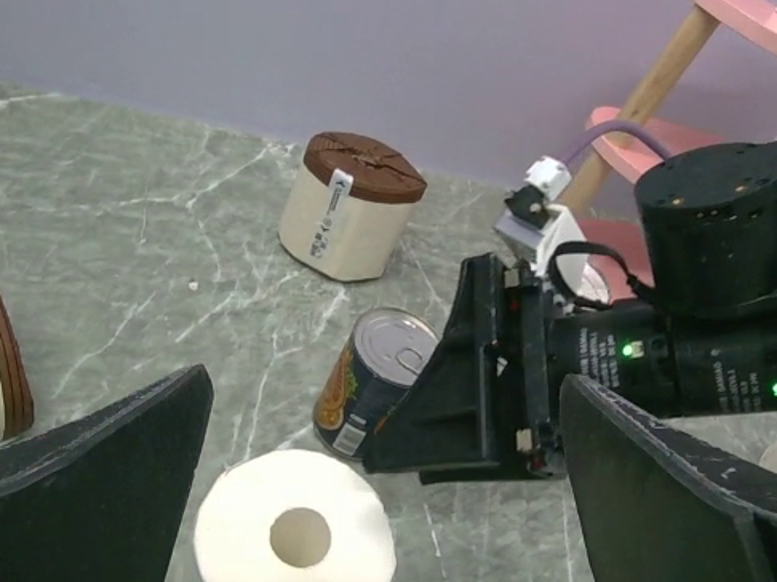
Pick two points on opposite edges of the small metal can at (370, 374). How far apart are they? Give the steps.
Physical size: about 12.2 cm
Opposite edges: (326, 443), (409, 314)
Apparent size = sqrt((409 - 326)^2 + (443 - 314)^2) = 153 px
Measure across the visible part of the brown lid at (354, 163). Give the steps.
Physical size: about 11.9 cm
Opposite edges: (309, 143), (422, 194)
Apparent size = sqrt((422 - 309)^2 + (194 - 143)^2) = 124 px
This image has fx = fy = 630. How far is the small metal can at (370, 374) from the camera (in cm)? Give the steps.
Distance from the camera = focal length * physical size / apparent size = 630 * 12.2 / 153 = 50.2 cm
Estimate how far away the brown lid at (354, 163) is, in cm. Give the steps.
Distance from the camera = focal length * physical size / apparent size = 630 * 11.9 / 124 = 60.5 cm
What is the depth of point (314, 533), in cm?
35.0
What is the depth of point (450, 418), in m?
0.302
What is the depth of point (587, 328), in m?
0.302
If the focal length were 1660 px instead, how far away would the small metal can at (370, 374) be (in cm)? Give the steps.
Distance from the camera = focal length * physical size / apparent size = 1660 * 12.2 / 153 = 132.4 cm
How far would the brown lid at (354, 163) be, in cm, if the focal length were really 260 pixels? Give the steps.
Distance from the camera = focal length * physical size / apparent size = 260 * 11.9 / 124 = 25.0 cm
